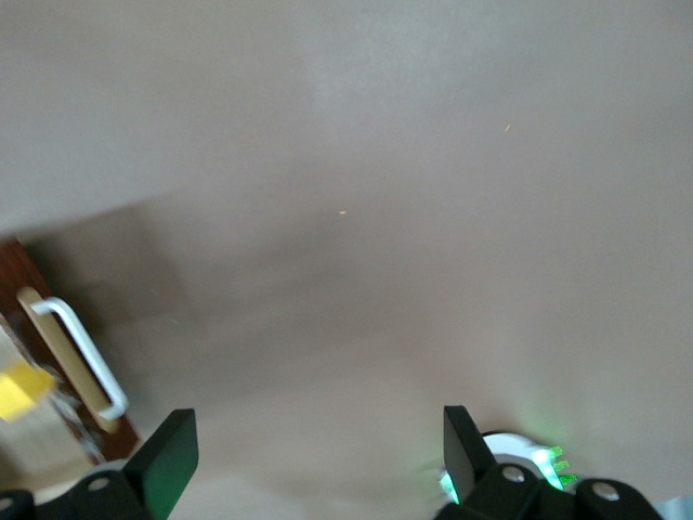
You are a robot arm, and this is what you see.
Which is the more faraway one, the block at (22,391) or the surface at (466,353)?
the surface at (466,353)
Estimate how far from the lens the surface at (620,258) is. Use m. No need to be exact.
0.61 m
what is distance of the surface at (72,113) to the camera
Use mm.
554 mm
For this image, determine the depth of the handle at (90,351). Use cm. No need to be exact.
51 cm
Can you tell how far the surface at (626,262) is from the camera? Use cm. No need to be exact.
61 cm
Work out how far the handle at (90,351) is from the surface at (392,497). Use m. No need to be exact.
0.59 m
